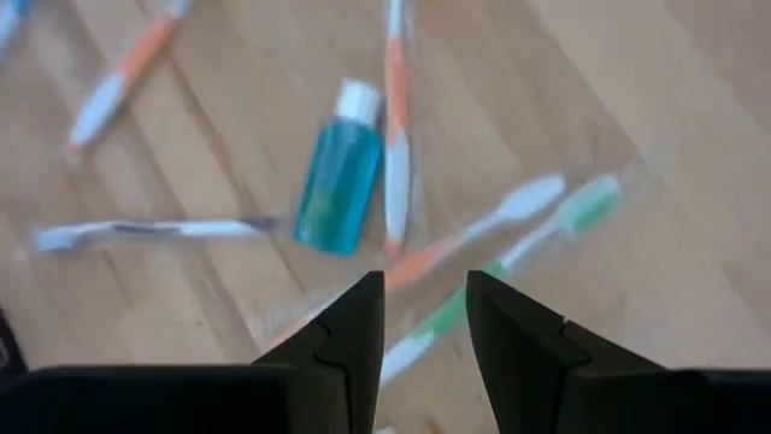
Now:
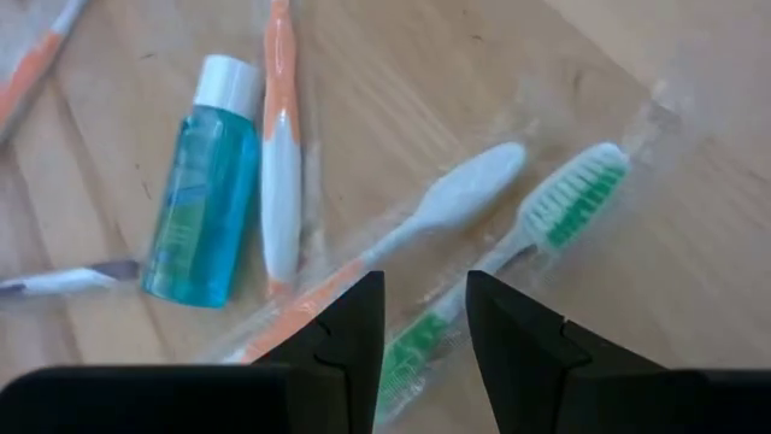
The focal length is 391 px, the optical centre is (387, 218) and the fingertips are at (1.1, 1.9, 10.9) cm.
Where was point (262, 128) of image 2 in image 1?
[381, 135]
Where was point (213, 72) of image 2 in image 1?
[353, 96]
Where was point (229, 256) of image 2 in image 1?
[359, 221]
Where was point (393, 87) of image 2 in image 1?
[478, 119]
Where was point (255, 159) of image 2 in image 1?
[379, 154]
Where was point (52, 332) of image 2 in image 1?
[194, 264]
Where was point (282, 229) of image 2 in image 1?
[398, 207]
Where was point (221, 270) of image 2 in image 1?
[350, 229]
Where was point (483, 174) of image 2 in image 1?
[537, 192]
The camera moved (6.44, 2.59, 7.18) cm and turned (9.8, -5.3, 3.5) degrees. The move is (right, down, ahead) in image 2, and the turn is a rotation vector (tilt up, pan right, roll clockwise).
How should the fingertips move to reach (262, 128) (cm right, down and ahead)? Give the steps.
In image 1: (381, 135)
Lens distortion: small
With the camera's turn undone = (381, 135) rotated by (-9.8, 5.3, -3.5) degrees = (414, 202)
Shift in x = 414 - 262 = 152 px
Pixels from centre = 414 - 387 = 27 px
Depth = (focal length × move right - pixels from centre × move ahead) / shift = (391 × 6.44 - 27 × 7.18) / 152 = (2518.04 - 193.86) / 152 = 2324.18 / 152 = 15.3 cm
Right of the camera = (x - centre x) × depth / focal length = (262 - 387) × 15.3 / 391 = -4.9 cm
Down from the camera = (y - centre y) × depth / focal length = (128 - 218) × 15.3 / 391 = -3.5 cm
From the fingertips = (right, down, depth) - fingertips = (-4.9, -3.5, 15.3) - (1.1, 1.9, 10.9) = (-6.0, -5.4, 4.4) cm
Is that point where the fingertips would close? no
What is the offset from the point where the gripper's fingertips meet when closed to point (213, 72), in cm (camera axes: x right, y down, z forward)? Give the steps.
In image 1: (353, 96)
Lens distortion: small
With the camera's turn undone = (353, 96) rotated by (-9.8, 5.3, -3.5) degrees = (385, 168)
Shift in x = 385 - 213 = 172 px
Pixels from centre = 385 - 387 = -2 px
Depth = (focal length × move right - pixels from centre × move ahead) / shift = (391 × 6.44 - (-2) × 7.18) / 172 = (2518.04 - (-14.36)) / 172 = 2532.4 / 172 = 14.7 cm
Right of the camera = (x - centre x) × depth / focal length = (213 - 387) × 14.7 / 391 = -6.5 cm
Down from the camera = (y - centre y) × depth / focal length = (72 - 218) × 14.7 / 391 = -5.5 cm
From the fingertips = (right, down, depth) - fingertips = (-6.5, -5.5, 14.7) - (1.1, 1.9, 10.9) = (-7.6, -7.4, 3.8) cm
Is that point where the fingertips would close? no
